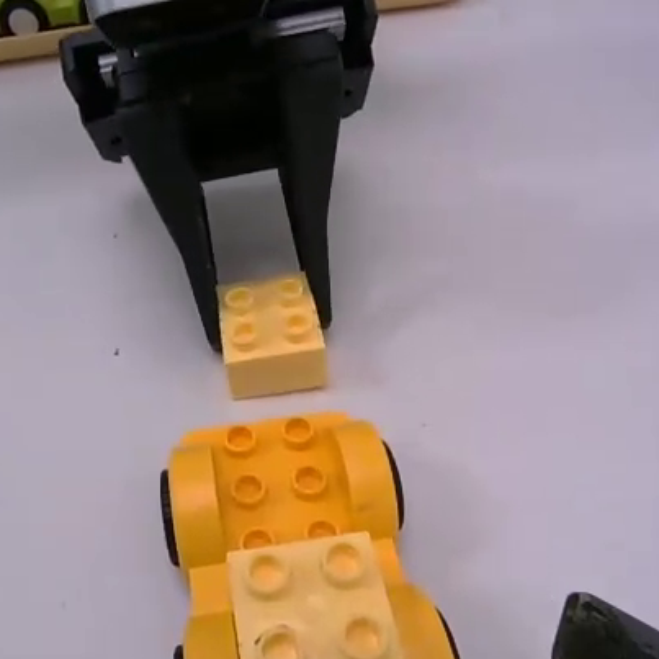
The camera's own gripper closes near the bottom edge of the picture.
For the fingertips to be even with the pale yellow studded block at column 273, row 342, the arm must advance 122 mm.
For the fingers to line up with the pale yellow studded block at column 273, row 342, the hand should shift 9 mm right.
